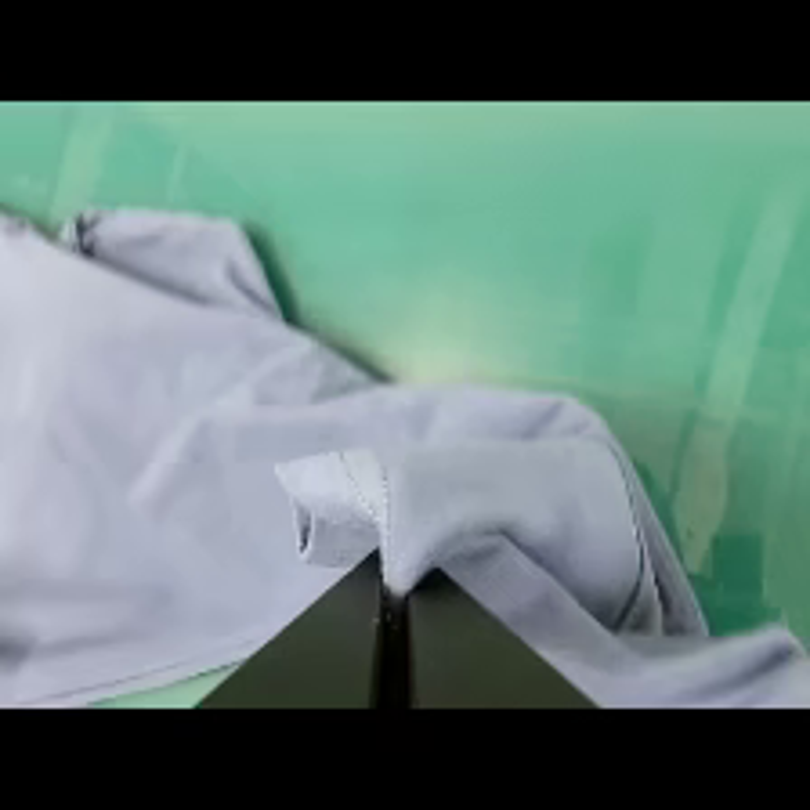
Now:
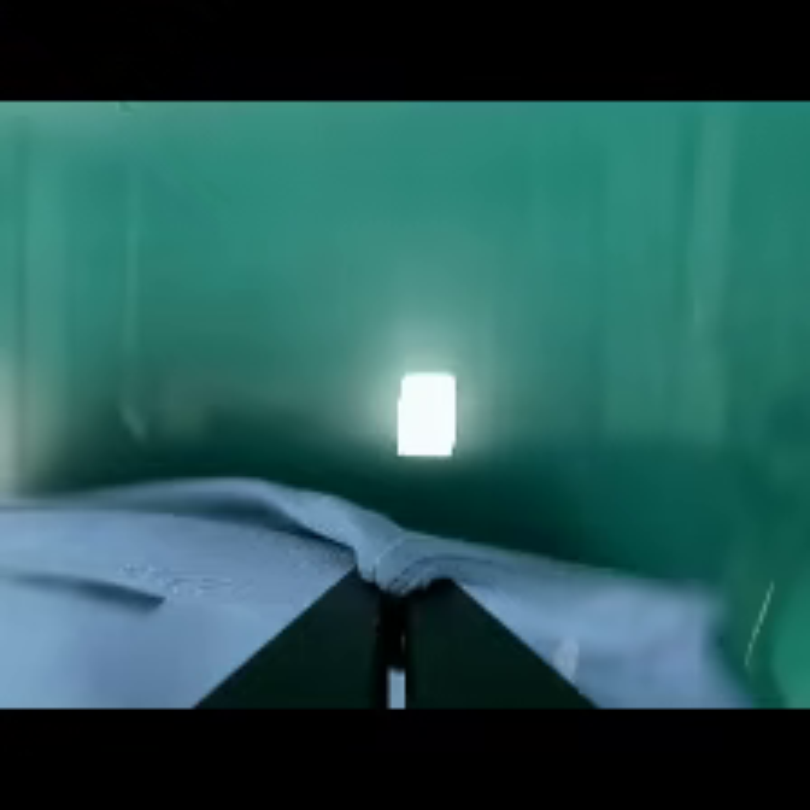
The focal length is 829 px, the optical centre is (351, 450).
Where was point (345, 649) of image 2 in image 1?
on the gripper
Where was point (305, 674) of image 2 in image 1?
on the gripper
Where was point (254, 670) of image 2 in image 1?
on the gripper
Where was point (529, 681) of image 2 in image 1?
on the gripper
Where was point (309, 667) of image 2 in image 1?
on the gripper
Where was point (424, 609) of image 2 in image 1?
on the gripper
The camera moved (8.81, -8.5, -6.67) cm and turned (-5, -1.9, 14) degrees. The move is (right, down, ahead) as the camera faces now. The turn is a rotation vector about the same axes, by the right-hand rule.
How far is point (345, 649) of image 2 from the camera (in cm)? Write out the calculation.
Match in image 1: it moves with the camera, so can't triangulate
Estimated depth ≈ 12.1 cm
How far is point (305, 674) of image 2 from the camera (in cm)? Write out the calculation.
Match in image 1: it moves with the camera, so can't triangulate
Estimated depth ≈ 11.2 cm
